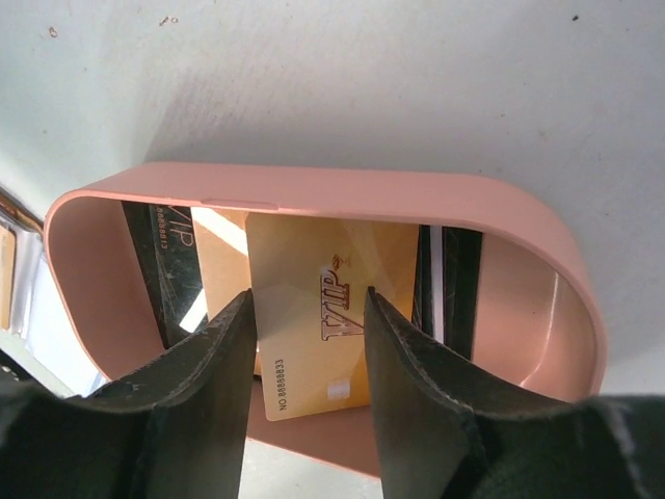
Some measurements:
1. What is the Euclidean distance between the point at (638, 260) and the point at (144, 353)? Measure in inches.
7.6 inches.
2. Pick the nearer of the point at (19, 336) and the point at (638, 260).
The point at (638, 260).
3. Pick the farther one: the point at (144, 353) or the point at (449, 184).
The point at (144, 353).
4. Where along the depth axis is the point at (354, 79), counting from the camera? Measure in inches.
5.6 inches.
